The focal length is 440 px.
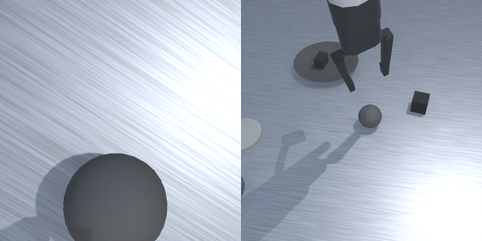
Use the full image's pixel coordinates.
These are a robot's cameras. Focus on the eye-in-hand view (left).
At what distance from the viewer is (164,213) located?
0.232m

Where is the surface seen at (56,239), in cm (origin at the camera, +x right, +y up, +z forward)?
(-3.8, -7.1, 26.8)

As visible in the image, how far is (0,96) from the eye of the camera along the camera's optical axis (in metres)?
0.263

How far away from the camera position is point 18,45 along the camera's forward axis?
264 mm

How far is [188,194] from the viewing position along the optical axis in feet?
0.918

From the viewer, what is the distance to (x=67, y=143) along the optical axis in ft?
0.881

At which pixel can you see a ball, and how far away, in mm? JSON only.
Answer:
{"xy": [114, 206], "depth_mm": 216}

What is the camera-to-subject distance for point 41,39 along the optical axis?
10.48 inches

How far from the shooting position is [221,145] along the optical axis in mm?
283

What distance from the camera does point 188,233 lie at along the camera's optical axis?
28.0cm
